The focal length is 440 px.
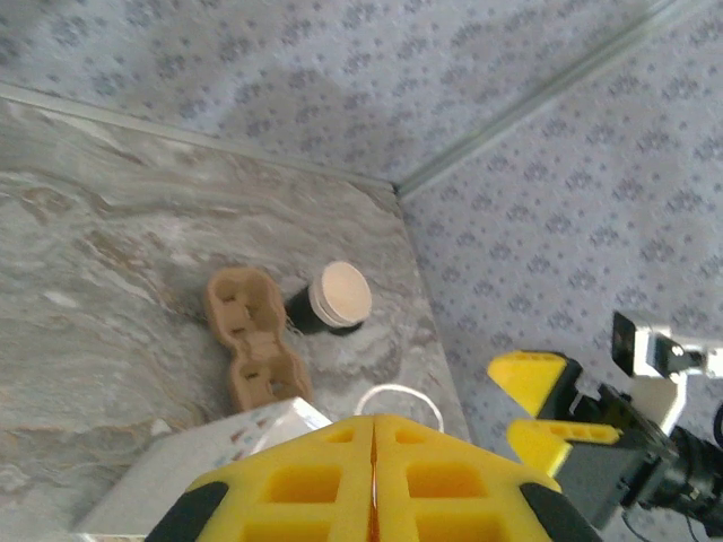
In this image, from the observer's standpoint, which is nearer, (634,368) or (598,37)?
(634,368)

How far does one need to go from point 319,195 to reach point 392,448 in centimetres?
80.3

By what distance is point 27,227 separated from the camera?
48.7 centimetres

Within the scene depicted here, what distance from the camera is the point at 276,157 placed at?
81.7cm

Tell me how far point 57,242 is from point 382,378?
0.520 meters

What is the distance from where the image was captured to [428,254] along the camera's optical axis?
1.054 meters

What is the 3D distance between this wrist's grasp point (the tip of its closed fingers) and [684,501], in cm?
32.5

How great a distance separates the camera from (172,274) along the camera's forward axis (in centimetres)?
58.4

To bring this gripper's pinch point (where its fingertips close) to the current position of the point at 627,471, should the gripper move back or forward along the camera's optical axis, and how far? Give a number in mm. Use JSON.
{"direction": "forward", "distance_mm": 166}

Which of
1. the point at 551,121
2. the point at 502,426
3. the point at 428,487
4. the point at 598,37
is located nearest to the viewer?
the point at 428,487

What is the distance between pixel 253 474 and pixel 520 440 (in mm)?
254

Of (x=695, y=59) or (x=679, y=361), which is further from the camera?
(x=695, y=59)

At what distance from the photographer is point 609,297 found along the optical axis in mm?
779

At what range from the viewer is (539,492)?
0.198ft

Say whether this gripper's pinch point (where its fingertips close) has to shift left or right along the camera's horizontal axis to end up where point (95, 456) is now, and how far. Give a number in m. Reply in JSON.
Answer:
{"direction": "left", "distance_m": 0.280}

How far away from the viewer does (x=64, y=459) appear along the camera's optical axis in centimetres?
43.2

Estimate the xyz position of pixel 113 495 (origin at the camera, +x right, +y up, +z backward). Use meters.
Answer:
(-0.241, -0.212, -0.416)

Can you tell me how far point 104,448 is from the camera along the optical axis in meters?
0.457

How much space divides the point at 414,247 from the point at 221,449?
80.2 centimetres

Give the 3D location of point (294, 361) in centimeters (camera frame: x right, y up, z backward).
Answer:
(-9.8, -12.1, -59.6)

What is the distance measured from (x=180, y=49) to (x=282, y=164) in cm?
28.1

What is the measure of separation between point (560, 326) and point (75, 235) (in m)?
0.795

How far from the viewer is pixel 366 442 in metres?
0.076

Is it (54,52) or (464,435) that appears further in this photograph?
(464,435)

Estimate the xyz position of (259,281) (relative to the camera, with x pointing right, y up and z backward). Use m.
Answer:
(-0.149, -0.014, -0.614)

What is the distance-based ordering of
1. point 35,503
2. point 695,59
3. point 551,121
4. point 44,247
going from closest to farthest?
1. point 35,503
2. point 44,247
3. point 695,59
4. point 551,121

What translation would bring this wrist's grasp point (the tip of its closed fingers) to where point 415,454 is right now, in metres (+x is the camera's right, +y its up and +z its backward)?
(0.006, 0.005, 0.021)
